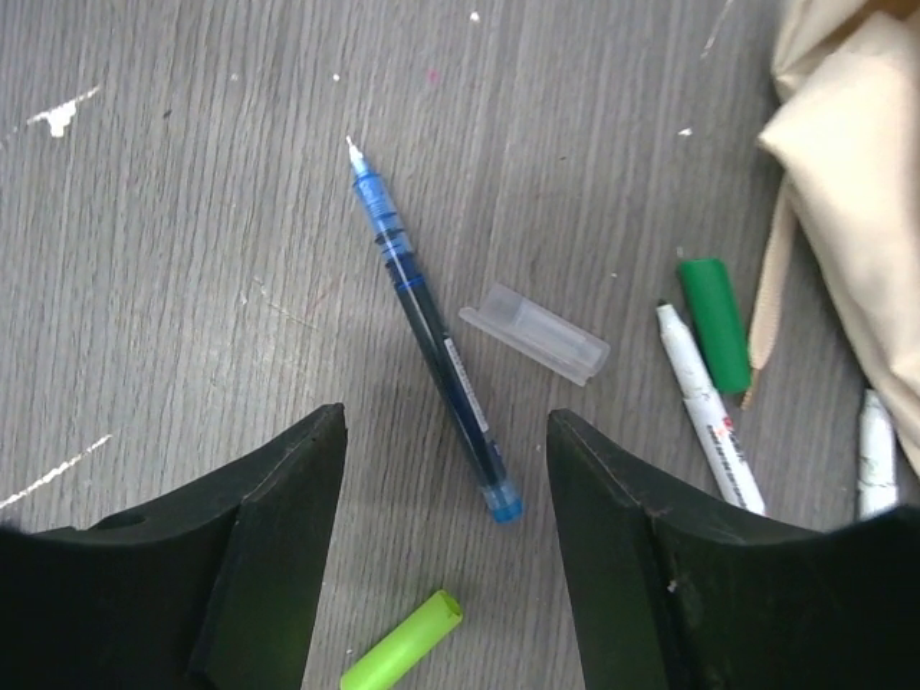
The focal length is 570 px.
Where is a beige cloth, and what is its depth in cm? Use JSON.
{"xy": [848, 187], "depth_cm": 13.9}
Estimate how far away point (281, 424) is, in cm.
17.3
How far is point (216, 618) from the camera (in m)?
0.07
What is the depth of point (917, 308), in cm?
14.6
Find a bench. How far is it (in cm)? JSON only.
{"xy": [173, 288], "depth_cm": 17.0}
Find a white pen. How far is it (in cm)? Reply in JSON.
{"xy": [709, 410], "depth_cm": 16.9}
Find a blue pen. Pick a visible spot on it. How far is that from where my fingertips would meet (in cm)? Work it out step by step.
Where the fingertips would meet: pixel (444, 419), depth ≈ 14.9 cm
Blue pen: pixel (431, 331), depth ≈ 16.6 cm
Ahead = object depth − fingertip depth = 16.6 − 14.9 = 1.7 cm
Right of the fingertips ≈ -0.4 cm
Down from the fingertips ≈ -2.4 cm
Straight-line distance = √(ahead² + right² + down²) = √(1.7² + (-0.4)² + (-2.4)²) = 3.0 cm
